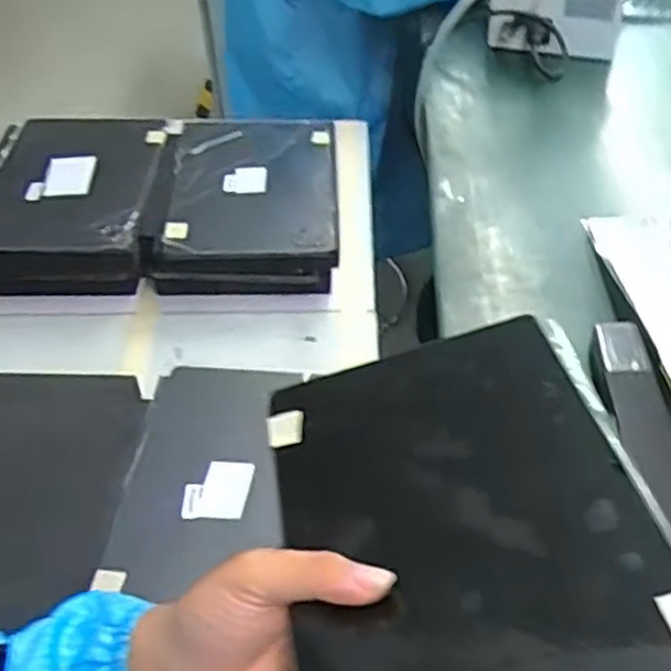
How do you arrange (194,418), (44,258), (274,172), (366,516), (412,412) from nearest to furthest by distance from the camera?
(366,516) → (412,412) → (194,418) → (44,258) → (274,172)

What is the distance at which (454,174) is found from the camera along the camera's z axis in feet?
2.433

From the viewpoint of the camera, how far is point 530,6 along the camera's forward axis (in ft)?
2.901

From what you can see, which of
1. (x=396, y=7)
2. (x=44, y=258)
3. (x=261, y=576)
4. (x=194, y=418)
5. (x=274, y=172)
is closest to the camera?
(x=261, y=576)

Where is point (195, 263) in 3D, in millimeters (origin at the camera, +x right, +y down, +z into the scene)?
(-133, -68, 765)

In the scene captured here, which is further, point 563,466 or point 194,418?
point 194,418

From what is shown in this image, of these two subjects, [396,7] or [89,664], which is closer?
[89,664]

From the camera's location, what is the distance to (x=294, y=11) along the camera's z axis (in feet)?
3.631

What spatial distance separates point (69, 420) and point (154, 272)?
17.8 cm

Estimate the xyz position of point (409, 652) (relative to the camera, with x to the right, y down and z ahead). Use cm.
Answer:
(3.0, 13.0, 31.1)

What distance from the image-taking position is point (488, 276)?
64.2 cm

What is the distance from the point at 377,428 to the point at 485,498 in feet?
0.261

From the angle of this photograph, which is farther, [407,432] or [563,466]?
[407,432]

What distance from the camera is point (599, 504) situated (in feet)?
1.103

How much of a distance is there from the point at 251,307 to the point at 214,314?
0.037 meters

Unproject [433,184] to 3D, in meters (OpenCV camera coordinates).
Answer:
(0.095, -0.144, 0.740)

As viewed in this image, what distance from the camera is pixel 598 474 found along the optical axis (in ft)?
1.145

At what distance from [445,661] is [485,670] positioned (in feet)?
0.054

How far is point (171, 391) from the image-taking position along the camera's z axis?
685mm

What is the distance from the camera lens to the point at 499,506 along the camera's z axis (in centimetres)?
34.8

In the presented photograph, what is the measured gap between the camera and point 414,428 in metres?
0.403

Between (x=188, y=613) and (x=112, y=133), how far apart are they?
0.668m

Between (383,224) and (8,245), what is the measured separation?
82.6cm
